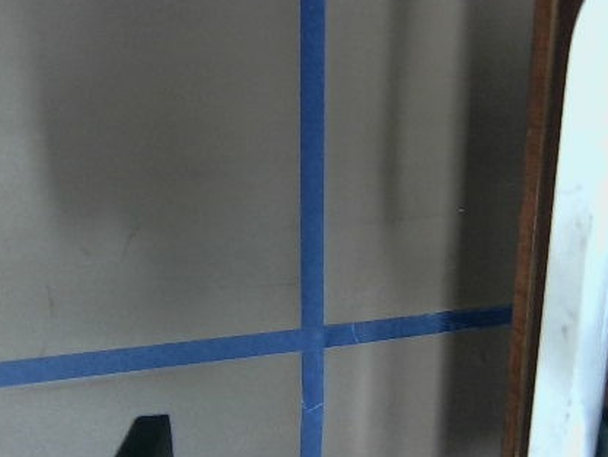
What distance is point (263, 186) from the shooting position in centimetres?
27.8

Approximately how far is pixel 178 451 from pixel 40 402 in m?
0.063

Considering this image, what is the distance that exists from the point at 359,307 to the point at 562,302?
16.9cm

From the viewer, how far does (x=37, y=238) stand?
0.862ft

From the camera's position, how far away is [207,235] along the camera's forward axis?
279mm

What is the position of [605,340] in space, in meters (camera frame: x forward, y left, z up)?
(0.138, -0.061, -0.023)

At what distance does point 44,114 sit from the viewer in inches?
9.83

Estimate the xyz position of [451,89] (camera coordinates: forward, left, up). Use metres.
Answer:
(0.286, -0.063, 0.059)

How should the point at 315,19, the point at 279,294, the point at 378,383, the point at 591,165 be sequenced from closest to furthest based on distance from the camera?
1. the point at 591,165
2. the point at 315,19
3. the point at 279,294
4. the point at 378,383

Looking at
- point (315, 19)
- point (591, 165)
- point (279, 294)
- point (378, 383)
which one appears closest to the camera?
point (591, 165)

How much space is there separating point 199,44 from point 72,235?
88 mm

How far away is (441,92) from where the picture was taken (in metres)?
0.285

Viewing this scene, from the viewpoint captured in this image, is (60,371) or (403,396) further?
(403,396)

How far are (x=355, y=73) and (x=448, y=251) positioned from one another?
94mm

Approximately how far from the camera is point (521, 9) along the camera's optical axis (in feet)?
0.928

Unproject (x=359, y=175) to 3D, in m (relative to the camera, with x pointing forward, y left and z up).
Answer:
(0.287, -0.023, 0.022)

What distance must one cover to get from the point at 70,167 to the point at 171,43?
0.196 ft

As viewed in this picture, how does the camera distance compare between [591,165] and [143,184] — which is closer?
[591,165]

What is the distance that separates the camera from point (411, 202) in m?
0.298

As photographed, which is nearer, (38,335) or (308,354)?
(38,335)

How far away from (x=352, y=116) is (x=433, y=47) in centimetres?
4.5

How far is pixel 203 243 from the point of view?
28.0 centimetres

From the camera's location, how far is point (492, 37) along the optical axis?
0.284m
